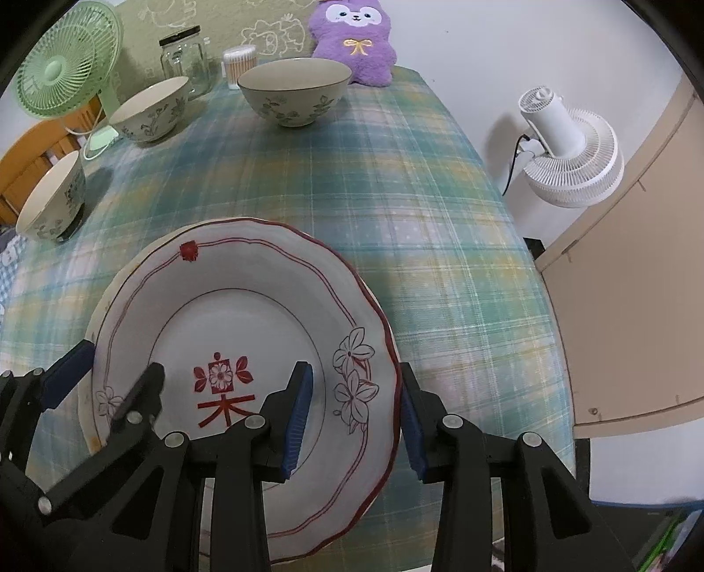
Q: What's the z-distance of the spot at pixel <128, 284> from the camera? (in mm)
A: 122 millimeters.
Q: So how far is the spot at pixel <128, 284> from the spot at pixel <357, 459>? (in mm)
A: 158 millimeters.
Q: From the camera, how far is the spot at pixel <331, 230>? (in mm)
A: 207 millimeters.
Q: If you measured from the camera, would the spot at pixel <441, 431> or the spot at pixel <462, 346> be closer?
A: The spot at pixel <441, 431>.
